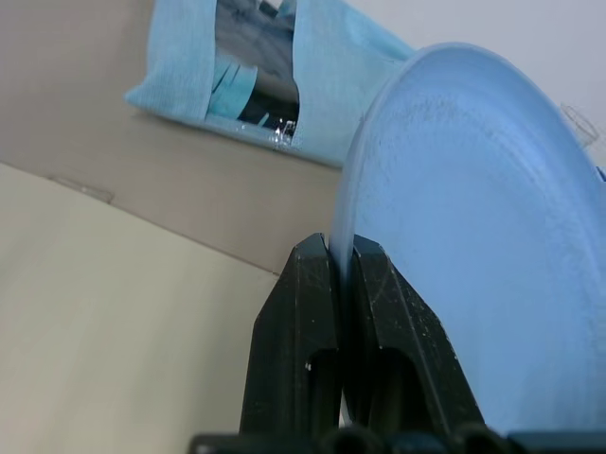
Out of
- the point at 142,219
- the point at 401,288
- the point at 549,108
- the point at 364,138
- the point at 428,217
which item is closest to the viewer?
the point at 401,288

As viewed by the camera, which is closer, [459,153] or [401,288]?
[401,288]

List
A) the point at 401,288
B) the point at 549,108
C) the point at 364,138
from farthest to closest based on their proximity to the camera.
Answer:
the point at 549,108 → the point at 364,138 → the point at 401,288

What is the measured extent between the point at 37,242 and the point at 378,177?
0.187 meters

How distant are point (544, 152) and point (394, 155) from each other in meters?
0.108

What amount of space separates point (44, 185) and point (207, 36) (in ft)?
0.594

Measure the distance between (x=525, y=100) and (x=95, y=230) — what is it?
24.1cm

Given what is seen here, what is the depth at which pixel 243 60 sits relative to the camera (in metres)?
0.319

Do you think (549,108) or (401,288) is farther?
(549,108)

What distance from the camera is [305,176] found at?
1.143ft

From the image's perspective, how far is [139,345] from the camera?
19.6cm

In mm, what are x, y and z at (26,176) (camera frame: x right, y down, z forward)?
(-164, -32, 221)

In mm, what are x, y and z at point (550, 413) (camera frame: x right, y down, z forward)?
(102, 76, 152)

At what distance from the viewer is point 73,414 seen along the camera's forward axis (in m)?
0.166

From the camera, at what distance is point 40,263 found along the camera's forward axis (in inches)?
7.69

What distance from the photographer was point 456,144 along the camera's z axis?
0.160 metres

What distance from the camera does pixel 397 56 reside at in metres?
0.432

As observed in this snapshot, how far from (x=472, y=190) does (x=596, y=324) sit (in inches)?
3.78

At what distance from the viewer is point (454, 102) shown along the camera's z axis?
159 millimetres

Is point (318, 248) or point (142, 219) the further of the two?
point (142, 219)

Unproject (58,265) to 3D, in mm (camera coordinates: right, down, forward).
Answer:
(-130, 19, 199)

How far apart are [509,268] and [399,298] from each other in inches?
4.77

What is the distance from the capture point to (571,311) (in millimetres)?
182
